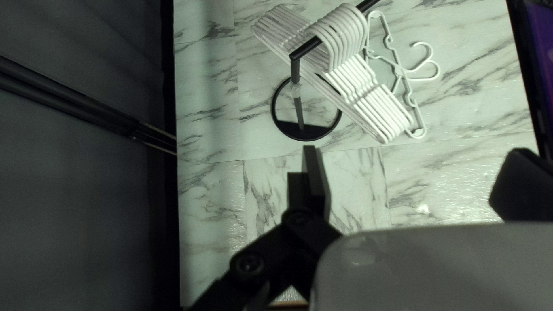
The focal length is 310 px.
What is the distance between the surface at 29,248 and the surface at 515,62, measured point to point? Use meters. Roughly 0.957 meters
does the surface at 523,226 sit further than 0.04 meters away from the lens Yes
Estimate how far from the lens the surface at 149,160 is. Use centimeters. Roughly 83.4 centimeters
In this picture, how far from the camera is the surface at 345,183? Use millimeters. Roughly 679 millimeters
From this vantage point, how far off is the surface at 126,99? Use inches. Roughly 29.0 inches
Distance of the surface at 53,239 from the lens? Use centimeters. Roughly 51.1 centimeters
